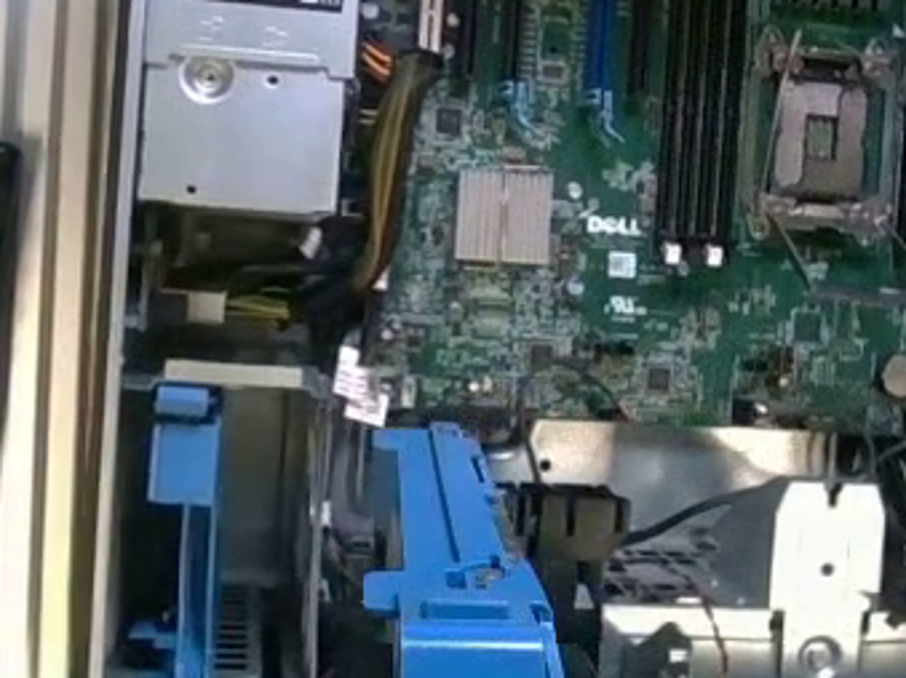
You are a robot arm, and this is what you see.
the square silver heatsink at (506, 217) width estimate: 4.5 cm.
